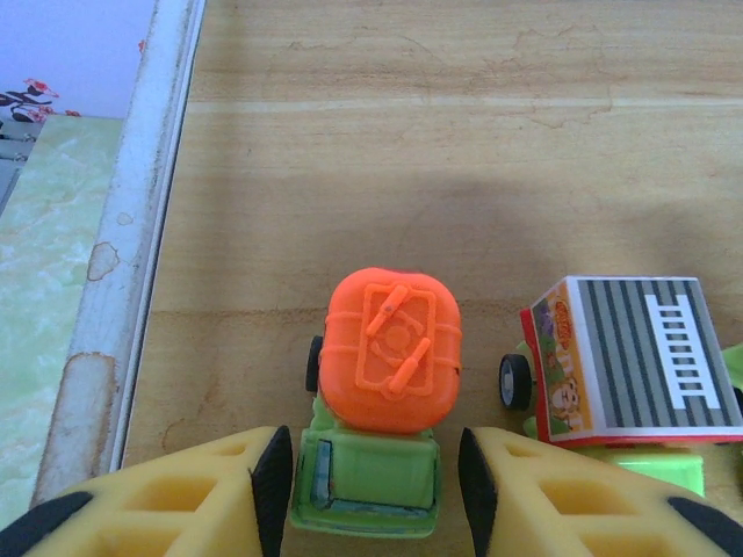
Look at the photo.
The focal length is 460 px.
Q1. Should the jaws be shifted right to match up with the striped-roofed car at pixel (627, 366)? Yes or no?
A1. yes

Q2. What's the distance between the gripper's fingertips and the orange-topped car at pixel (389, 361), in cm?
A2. 2.0 cm

